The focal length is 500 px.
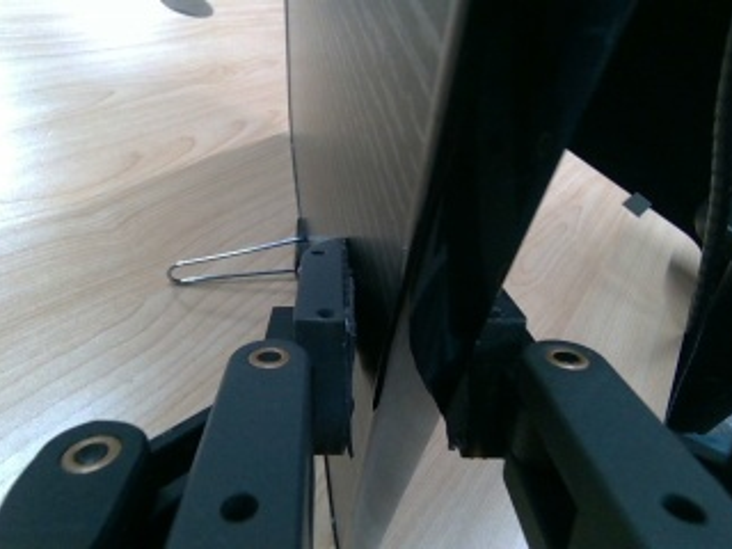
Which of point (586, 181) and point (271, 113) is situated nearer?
point (271, 113)

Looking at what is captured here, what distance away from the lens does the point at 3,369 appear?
191 mm

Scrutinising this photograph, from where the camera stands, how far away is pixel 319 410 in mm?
83

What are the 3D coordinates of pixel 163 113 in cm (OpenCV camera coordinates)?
(-14.0, -11.2, 33.5)

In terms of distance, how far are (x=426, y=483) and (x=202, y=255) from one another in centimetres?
16.5

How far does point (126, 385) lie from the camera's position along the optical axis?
207mm

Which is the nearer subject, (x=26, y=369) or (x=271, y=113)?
(x=26, y=369)

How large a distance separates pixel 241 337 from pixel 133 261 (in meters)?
0.069

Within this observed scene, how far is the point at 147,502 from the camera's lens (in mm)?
58

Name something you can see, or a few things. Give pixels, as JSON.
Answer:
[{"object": "wire clip", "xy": [232, 268]}]

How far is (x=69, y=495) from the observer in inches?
2.03

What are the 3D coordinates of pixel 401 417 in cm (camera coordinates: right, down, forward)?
(0.6, 2.5, 8.7)

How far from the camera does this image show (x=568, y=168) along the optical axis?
1.709ft

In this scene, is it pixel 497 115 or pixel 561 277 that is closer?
pixel 497 115

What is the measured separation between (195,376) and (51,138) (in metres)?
0.176

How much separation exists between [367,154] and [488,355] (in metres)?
0.040

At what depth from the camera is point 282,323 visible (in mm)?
94

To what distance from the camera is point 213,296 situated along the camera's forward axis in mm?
254
